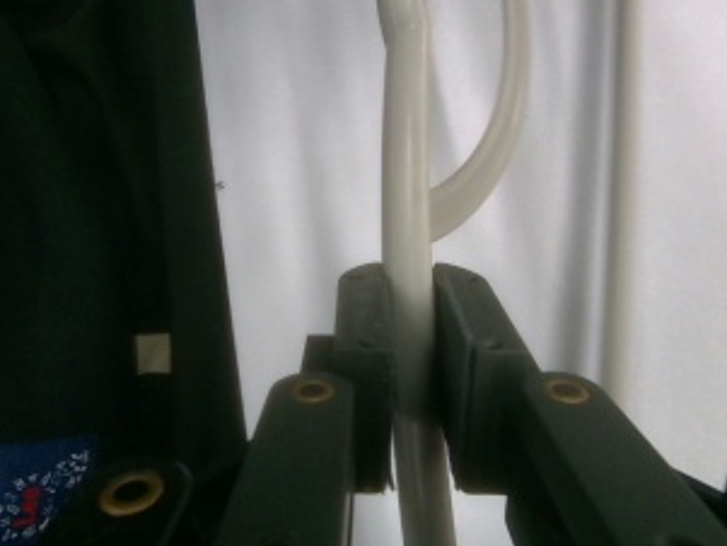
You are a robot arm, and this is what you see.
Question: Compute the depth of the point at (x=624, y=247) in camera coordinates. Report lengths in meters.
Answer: 0.179 meters

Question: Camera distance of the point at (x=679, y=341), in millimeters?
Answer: 171 millimeters

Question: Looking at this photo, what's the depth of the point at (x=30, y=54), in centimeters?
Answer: 26.9 centimeters

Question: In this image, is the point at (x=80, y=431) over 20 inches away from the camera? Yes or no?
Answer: No

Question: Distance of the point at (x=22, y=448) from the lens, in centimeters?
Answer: 20.4 centimeters

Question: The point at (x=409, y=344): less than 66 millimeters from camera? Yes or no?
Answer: No

